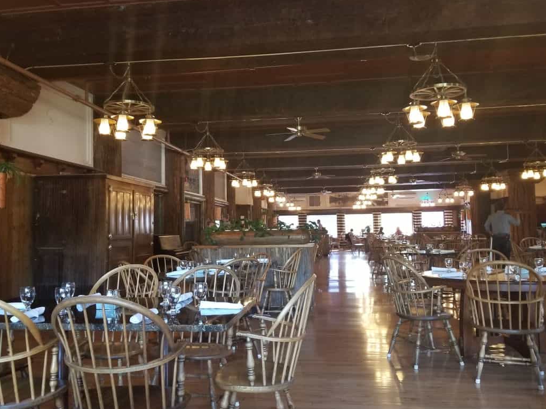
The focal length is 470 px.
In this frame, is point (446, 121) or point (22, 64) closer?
point (446, 121)

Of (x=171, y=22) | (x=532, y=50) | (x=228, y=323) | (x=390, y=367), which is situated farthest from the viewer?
(x=532, y=50)

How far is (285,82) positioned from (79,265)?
425 centimetres

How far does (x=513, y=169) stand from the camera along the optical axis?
14.2 metres

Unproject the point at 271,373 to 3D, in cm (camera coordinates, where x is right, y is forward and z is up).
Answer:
(-1, 245, -88)

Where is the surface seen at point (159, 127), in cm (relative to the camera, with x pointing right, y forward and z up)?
(-237, 980, 161)

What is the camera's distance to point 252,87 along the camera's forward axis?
7.53 m

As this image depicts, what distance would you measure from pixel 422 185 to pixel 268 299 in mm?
17129

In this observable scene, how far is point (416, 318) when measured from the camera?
3.83 meters

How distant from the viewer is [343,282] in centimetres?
968

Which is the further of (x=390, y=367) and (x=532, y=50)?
(x=532, y=50)

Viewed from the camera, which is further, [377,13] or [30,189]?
[30,189]

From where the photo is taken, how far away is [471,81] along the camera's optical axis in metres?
7.50

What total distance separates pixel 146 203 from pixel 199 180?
15.8 feet

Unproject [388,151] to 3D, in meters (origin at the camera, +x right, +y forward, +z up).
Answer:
(1.62, 6.64, 0.75)

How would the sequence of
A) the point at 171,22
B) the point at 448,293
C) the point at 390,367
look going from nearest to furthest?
the point at 390,367, the point at 171,22, the point at 448,293

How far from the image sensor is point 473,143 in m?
10.2

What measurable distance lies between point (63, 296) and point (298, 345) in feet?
4.52

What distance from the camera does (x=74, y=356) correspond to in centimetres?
249

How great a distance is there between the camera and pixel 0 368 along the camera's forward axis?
105 inches

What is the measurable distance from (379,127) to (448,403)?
8022mm

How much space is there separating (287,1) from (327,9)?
391mm

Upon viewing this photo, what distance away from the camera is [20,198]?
6896mm
